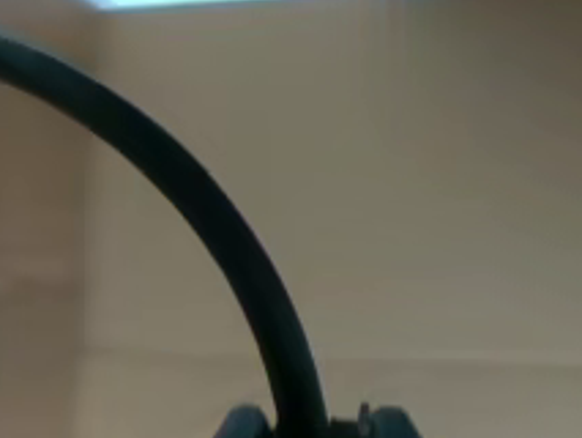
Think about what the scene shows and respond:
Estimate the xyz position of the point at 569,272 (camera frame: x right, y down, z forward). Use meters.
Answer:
(0.292, 0.055, 0.927)

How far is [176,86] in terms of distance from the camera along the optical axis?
1049 mm

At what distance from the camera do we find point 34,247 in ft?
3.10

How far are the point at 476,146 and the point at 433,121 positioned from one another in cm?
5.5

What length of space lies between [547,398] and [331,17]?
47.8cm

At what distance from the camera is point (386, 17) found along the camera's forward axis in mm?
998

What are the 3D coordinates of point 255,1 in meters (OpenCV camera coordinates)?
(-0.042, -0.258, 1.038)

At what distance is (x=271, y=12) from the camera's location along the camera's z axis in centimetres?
103.2

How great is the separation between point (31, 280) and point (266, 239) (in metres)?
0.25

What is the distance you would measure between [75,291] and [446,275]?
1.381 ft

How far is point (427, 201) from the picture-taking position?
967mm

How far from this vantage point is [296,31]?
1022mm

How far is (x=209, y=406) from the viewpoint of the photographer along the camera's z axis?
100.0 cm

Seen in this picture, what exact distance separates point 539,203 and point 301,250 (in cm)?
26.3

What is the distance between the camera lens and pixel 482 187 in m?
0.95

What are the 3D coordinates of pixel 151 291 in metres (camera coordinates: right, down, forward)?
(-0.158, 0.080, 1.029)

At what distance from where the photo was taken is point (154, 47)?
3.488 feet

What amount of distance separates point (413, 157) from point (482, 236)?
0.11 metres
